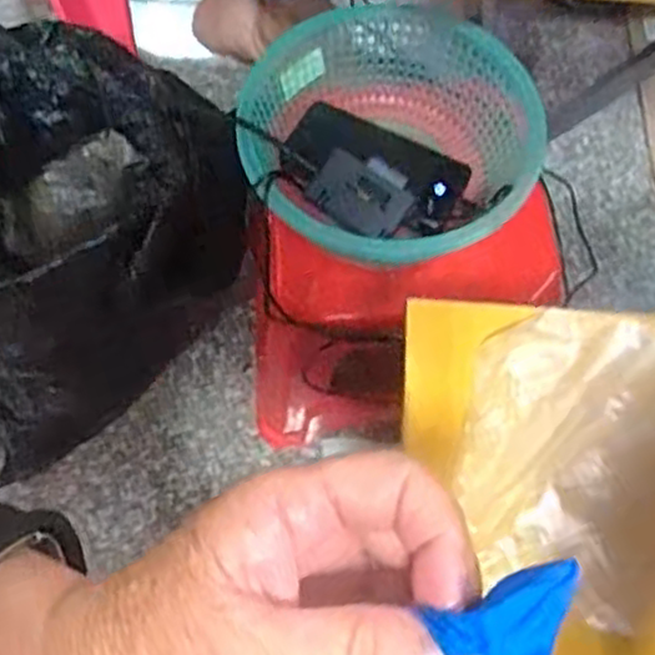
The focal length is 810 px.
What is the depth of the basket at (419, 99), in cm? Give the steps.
Edges: (239, 117), (546, 117)
Real span: about 25.6 cm
Span in the image = 546 - 239 = 307 px
Distance from the camera = focal length * real span / span in the image = 810 * 25.6 / 307 = 67.5 cm
